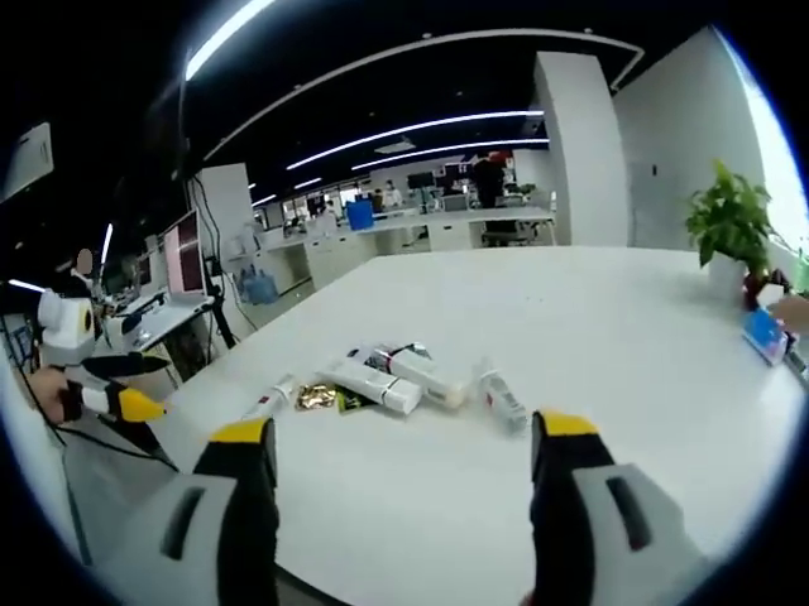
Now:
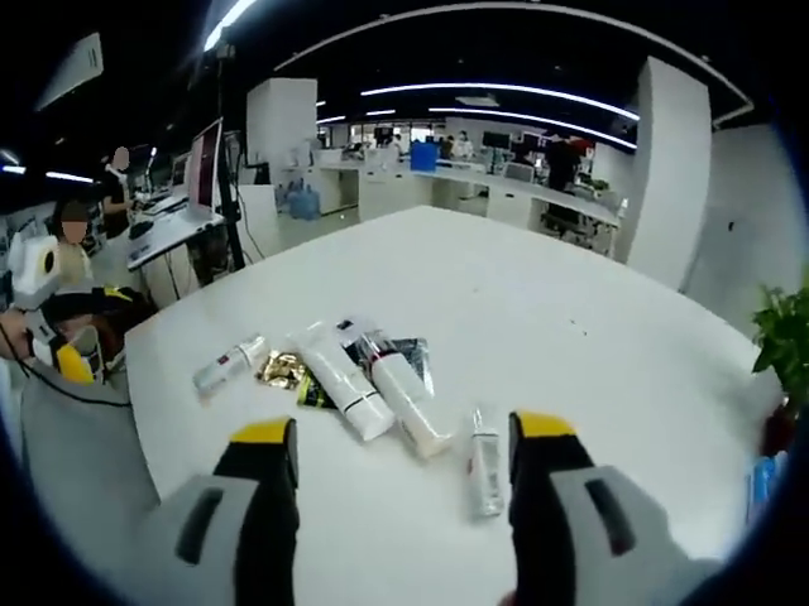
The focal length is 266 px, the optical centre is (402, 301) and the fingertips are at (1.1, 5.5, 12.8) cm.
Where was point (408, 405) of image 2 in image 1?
[427, 377]
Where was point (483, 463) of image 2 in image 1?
[496, 392]
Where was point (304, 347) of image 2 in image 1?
[330, 373]
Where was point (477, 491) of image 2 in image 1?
[500, 411]
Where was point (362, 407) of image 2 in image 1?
[393, 389]
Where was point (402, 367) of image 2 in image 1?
[411, 357]
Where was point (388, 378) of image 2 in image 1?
[404, 366]
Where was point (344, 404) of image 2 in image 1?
[379, 396]
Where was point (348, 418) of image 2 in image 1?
[386, 404]
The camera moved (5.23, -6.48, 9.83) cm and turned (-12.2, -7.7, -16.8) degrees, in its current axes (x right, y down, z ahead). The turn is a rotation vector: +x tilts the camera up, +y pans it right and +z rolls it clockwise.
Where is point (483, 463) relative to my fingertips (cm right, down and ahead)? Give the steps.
Match in image 1: (496, 392)
Lens distortion: too large to triangulate
Depth ≈ 19.3 cm
Right of the camera ≈ 7.1 cm
Down from the camera ≈ 14.3 cm
Offset = (right, down, depth) − fingertips = (7.1, 14.3, 19.3) − (1.1, 5.5, 12.8) = (6.0, 8.8, 6.5) cm
Between the fingers? no
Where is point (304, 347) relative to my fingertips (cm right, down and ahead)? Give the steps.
Match in image 1: (330, 373)
Lens distortion: small
With the camera's turn undone = (330, 373) rotated by (12.2, 7.7, 16.8) degrees = (360, 297)
Parallax in x = 360 − 304 = 56 px
Pixels from centre = 360 − 402 = -42 px
Depth = (focal length × move right − pixels from centre × move ahead) / parallax = (266 × 5.23 − (-42) × 9.83) / 56 = (1391.18 − (-412.86)) / 56 = 1804.04 / 56 = 32.2 cm
Right of the camera ≈ -12.7 cm
Down from the camera ≈ 6.0 cm
Offset = (right, down, depth) − fingertips = (-12.7, 6.0, 32.2) − (1.1, 5.5, 12.8) = (-13.8, 0.5, 19.4) cm
Between the fingers? no
